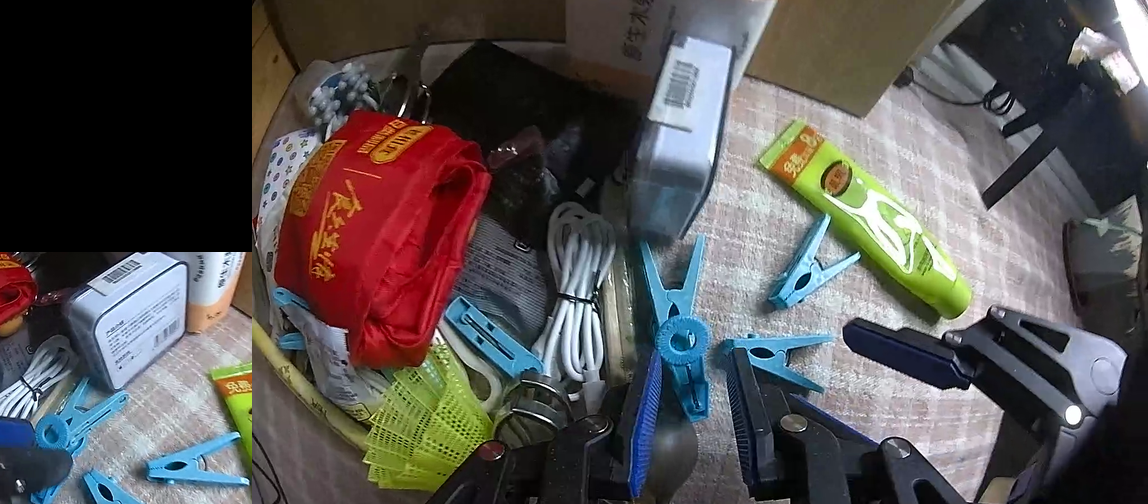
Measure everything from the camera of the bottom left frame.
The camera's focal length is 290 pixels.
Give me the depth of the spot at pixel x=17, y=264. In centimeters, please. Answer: about 21.3 centimeters
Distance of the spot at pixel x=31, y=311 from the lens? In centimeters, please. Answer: about 20.7 centimeters
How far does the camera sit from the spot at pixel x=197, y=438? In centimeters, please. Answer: about 15.5 centimeters
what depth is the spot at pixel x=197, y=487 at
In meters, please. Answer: about 0.141 meters
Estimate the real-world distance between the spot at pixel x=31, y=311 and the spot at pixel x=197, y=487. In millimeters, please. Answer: about 167 millimeters
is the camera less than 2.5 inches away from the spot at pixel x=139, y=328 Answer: no
